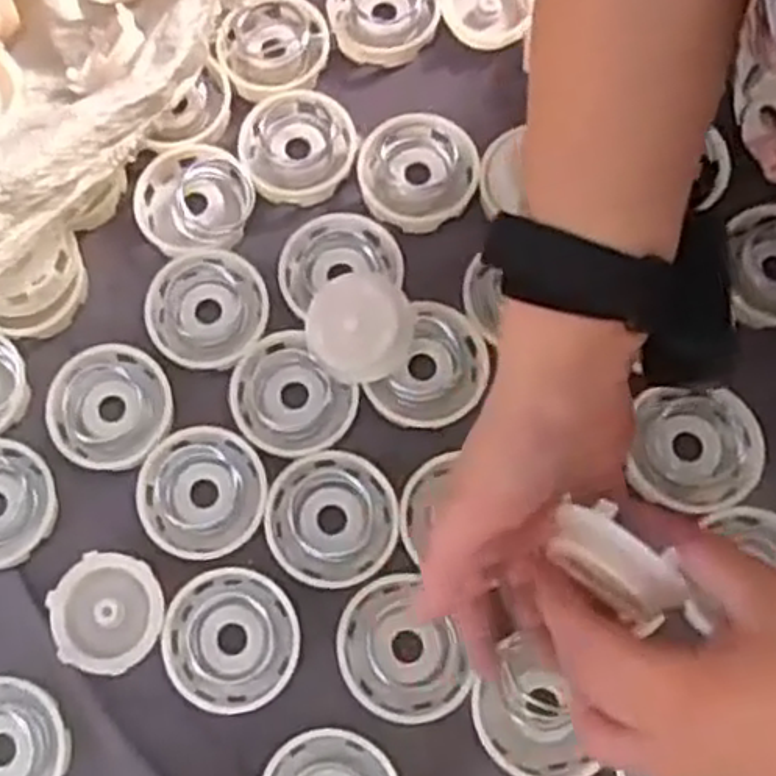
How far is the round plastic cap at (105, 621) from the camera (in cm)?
46.5
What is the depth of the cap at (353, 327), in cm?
47.0
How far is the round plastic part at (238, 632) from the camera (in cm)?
45.6
